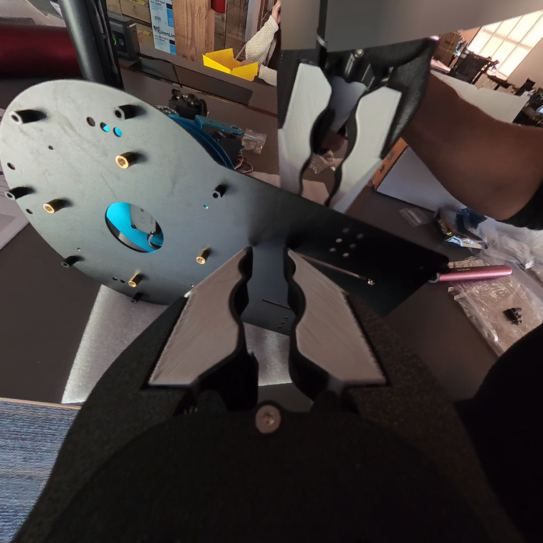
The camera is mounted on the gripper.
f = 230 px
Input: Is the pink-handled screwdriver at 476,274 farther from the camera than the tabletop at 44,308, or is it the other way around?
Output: The pink-handled screwdriver.
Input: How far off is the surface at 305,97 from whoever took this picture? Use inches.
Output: 5.9 in.
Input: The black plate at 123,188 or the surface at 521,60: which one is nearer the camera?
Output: The black plate at 123,188.
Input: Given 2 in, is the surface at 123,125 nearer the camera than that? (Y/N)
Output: N.
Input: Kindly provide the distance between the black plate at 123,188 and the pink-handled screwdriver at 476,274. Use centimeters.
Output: 44.2 cm.
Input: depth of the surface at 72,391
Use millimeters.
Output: 164 mm.
